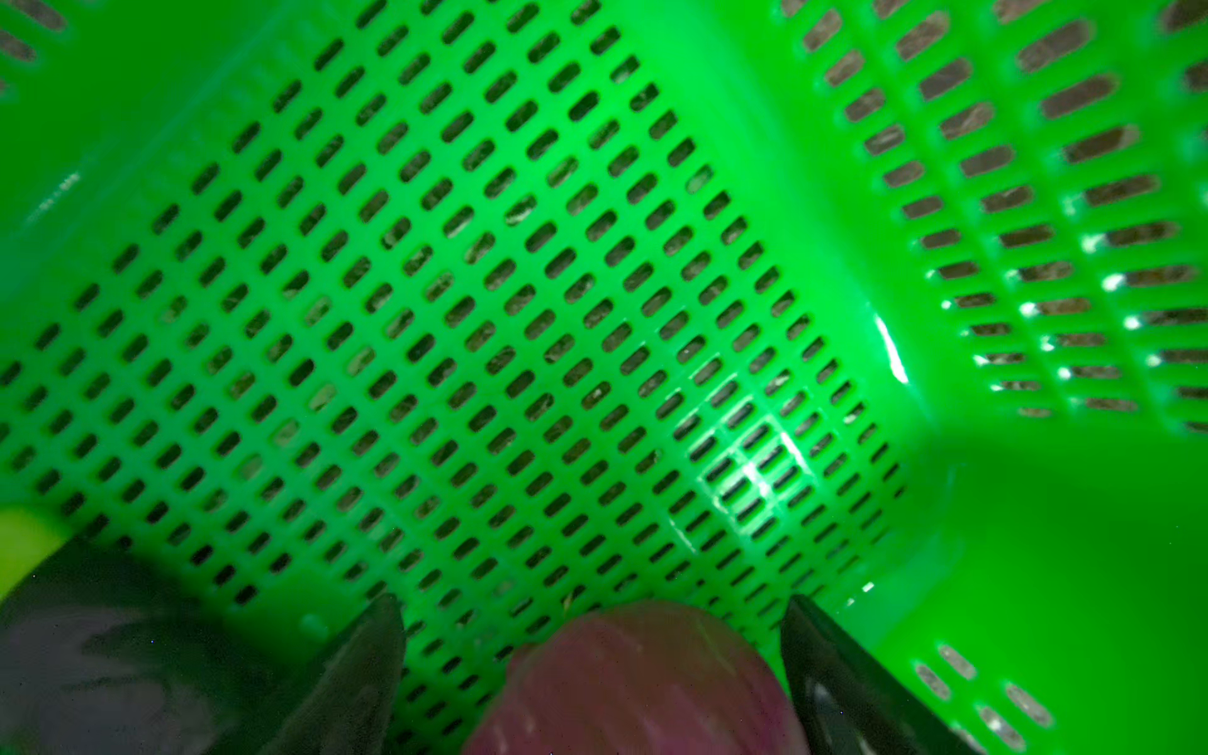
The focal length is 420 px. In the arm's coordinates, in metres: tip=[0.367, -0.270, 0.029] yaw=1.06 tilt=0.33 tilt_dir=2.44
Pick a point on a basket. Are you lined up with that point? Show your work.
Basket: pixel (518, 313)
Where the gripper would land: (578, 565)
Gap right in the image ≈ -0.014 m
Gap up in the image ≈ 0.064 m
Image right, in the arm's axes = (cos(yaw), sin(yaw)) = (cos(1.06), sin(1.06)) = (0.489, 0.872)
Image up, in the arm's axes = (-sin(yaw), cos(yaw)) = (-0.872, 0.489)
Move = gap right * image right + gap up * image up = -0.014 * (0.489, 0.872) + 0.064 * (-0.872, 0.489) = (-0.063, 0.019) m
New position = tip + move = (0.367, -0.270) + (-0.063, 0.019) = (0.304, -0.251) m
Distance to move = sqrt((-0.063)^2 + 0.019^2) = 0.066 m
Lined up (within 0.02 m)? 0.066 >= 0.02, so no
